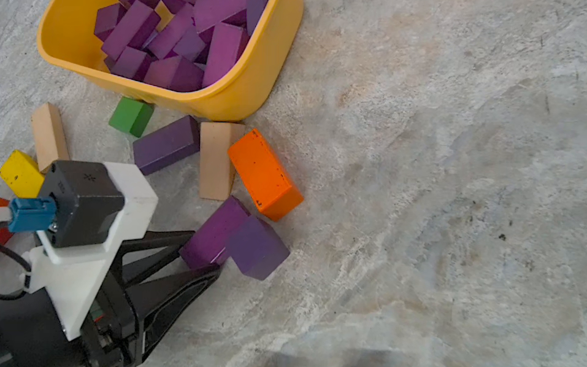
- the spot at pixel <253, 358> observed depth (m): 0.318
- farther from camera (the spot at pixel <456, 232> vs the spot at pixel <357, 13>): spot at pixel <357, 13>
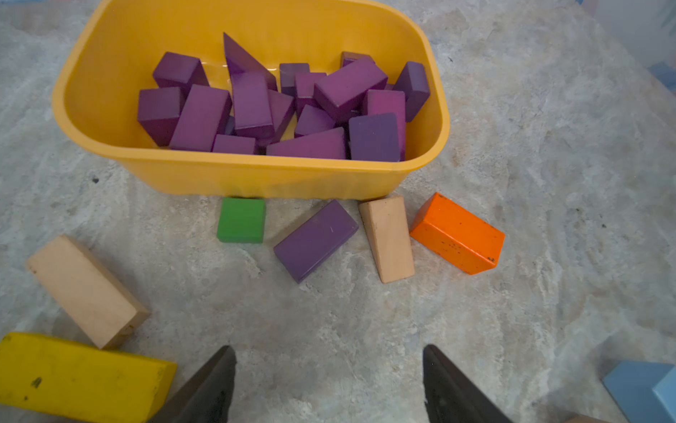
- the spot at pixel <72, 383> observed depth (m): 0.123
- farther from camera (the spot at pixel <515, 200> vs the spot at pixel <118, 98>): spot at pixel <515, 200>
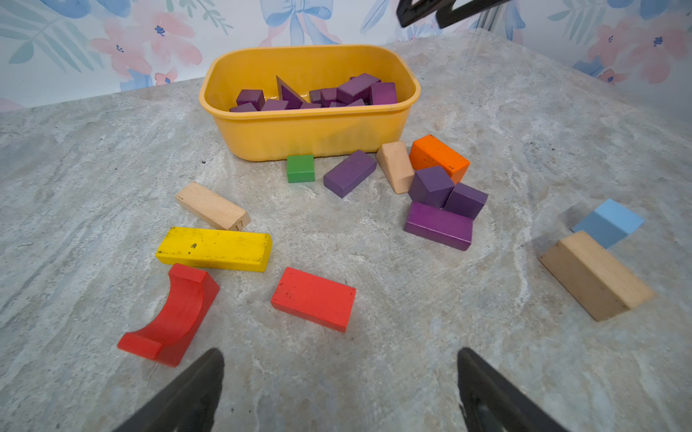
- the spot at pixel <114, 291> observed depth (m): 0.199
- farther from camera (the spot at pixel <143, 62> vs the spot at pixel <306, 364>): spot at pixel <143, 62>
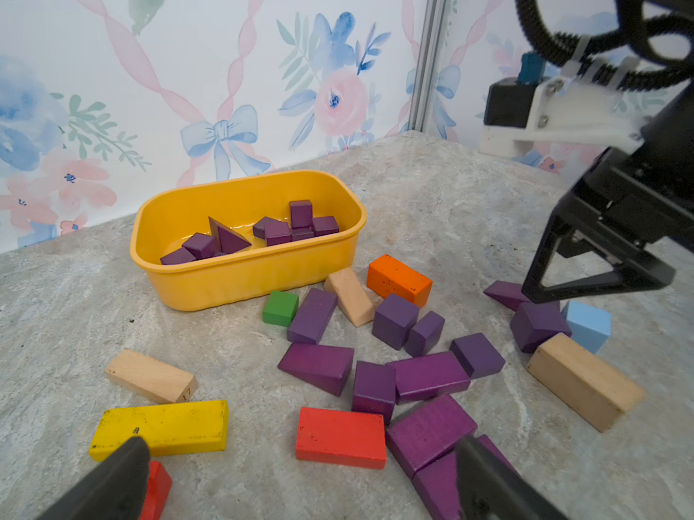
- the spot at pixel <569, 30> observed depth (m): 0.596
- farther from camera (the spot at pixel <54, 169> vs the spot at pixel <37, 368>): spot at pixel <54, 169>
